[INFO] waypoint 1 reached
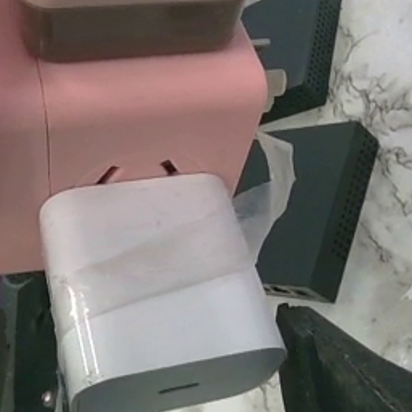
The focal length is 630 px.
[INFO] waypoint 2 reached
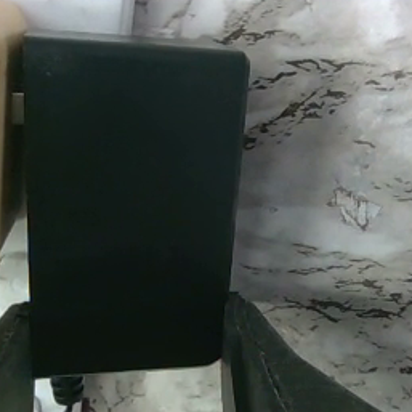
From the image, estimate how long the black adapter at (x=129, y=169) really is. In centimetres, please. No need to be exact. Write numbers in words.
Seven centimetres
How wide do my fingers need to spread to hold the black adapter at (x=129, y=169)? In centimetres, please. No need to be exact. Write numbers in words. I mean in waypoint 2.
Four centimetres
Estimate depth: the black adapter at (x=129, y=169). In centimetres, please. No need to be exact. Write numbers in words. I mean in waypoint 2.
Twelve centimetres
